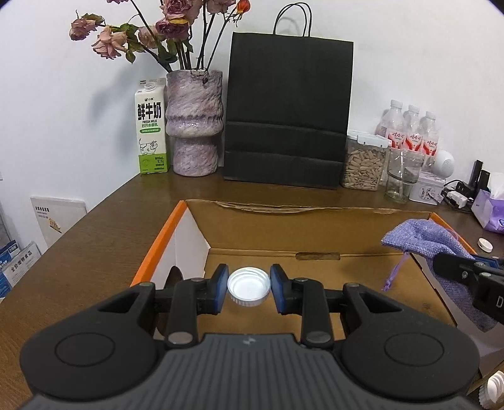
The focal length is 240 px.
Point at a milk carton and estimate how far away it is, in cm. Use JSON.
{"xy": [151, 126], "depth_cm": 50.2}
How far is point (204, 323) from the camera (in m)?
0.20
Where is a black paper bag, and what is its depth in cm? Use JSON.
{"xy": [286, 113], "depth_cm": 45.3}
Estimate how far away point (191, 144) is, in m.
0.50
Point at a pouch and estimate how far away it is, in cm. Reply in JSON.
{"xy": [422, 234], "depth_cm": 17.5}
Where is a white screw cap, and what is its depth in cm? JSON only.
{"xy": [249, 284], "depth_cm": 13.2}
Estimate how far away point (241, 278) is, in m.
0.13
